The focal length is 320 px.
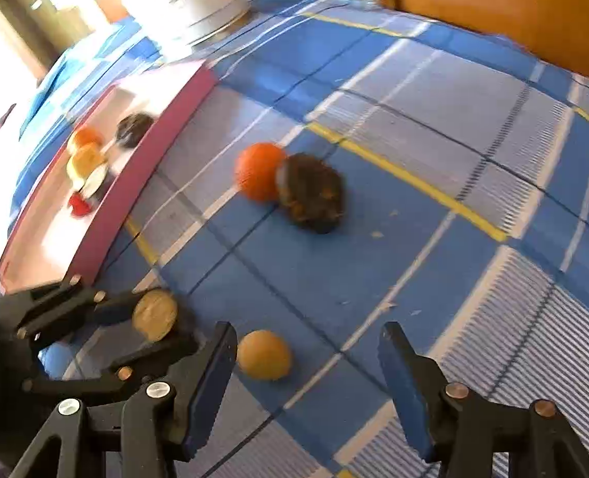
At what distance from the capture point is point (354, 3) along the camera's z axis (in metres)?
0.331

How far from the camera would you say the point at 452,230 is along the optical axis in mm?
169

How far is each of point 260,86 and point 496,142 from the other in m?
0.212

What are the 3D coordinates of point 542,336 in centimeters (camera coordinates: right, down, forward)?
(13.2, 5.2, 12.6)

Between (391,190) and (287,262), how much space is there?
0.258ft

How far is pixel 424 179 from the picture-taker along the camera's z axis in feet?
0.621

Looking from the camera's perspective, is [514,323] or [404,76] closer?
[514,323]

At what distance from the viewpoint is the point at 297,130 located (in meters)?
0.239

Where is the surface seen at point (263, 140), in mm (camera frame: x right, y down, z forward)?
(-25, -78, 243)

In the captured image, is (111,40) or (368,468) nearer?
(368,468)

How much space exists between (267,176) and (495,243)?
0.464ft

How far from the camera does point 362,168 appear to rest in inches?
8.12

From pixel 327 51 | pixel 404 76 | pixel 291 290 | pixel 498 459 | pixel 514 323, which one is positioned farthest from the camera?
pixel 327 51

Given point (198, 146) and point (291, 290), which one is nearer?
point (291, 290)

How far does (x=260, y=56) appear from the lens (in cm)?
30.3

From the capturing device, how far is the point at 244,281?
0.193m

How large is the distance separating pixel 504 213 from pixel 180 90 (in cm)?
28.2

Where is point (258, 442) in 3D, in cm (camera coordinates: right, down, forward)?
(-2.0, 10.9, 14.4)

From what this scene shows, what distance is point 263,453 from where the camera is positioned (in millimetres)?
141

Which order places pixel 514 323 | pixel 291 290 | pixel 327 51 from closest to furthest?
1. pixel 514 323
2. pixel 291 290
3. pixel 327 51

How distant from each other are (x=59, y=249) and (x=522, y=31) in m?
0.536

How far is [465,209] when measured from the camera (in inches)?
6.77

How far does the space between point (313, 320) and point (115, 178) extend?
190 mm
